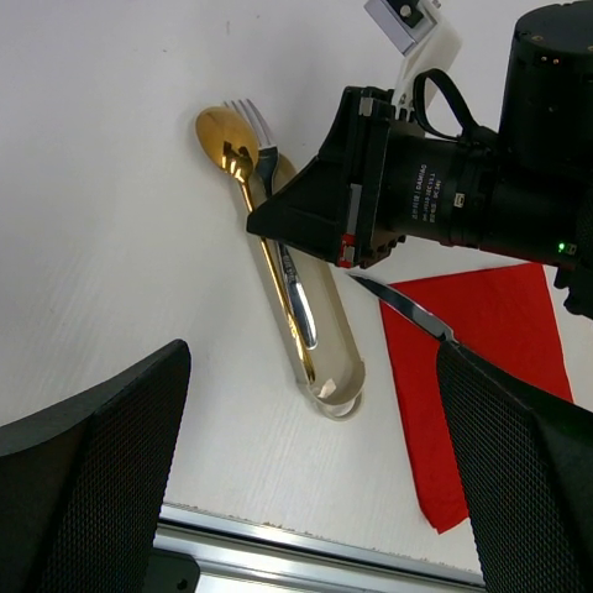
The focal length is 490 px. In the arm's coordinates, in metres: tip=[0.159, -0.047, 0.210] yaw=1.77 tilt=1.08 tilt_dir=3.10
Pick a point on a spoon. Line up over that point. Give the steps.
Spoon: at (229, 142)
Spot straight below the gripper: (191, 366)
Error right in the picture ≈ 0.016 m
Error up in the picture ≈ 0.153 m
Picture right, in the arm's axes = (cos(yaw), sin(yaw)) = (cos(1.77), sin(1.77)) = (-0.198, 0.980)
Picture up, in the arm's axes = (-sin(yaw), cos(yaw)) = (-0.980, -0.198)
Move = error right × picture right + error up × picture up = 0.016 × (-0.198, 0.980) + 0.153 × (-0.980, -0.198) = (-0.153, -0.015) m
Target = tip + move = (0.159, -0.047) + (-0.153, -0.015) = (0.006, -0.062) m
Distance to move = √((-0.153)² + (-0.015)²) = 0.154 m
Lined up to begin with (within 0.02 m)? 0.154 ≥ 0.02, so no
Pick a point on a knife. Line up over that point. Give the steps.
Knife: at (388, 295)
Spot straight below the gripper: (191, 366)
Error right in the picture ≈ 0.156 m
Error up in the picture ≈ 0.058 m
Picture right, in the arm's axes = (cos(yaw), sin(yaw)) = (cos(1.77), sin(1.77)) = (-0.198, 0.980)
Picture up, in the arm's axes = (-sin(yaw), cos(yaw)) = (-0.980, -0.198)
Move = error right × picture right + error up × picture up = 0.156 × (-0.198, 0.980) + 0.058 × (-0.980, -0.198) = (-0.088, 0.141) m
Target = tip + move = (0.159, -0.047) + (-0.088, 0.141) = (0.071, 0.094) m
Distance to move = √((-0.088)² + 0.141²) = 0.166 m
Lined up to begin with (within 0.02 m)? 0.166 ≥ 0.02, so no
